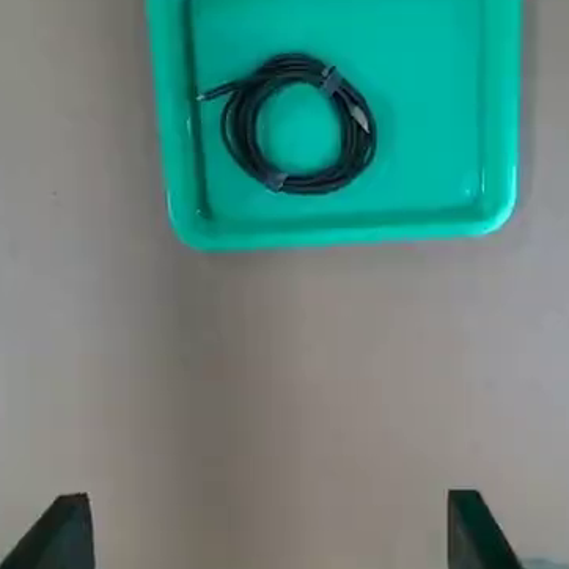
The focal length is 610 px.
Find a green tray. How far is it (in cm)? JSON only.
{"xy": [488, 107], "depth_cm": 57.9}
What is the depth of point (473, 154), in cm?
59.6
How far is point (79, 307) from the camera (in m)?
0.631
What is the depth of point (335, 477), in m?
0.678
